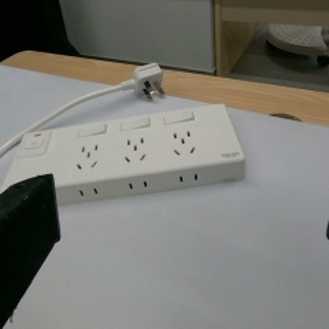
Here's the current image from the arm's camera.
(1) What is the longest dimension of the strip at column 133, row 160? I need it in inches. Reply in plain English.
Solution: It's about 8.2 inches long.
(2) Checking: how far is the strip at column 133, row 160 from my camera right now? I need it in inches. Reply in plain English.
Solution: 10.2 inches.
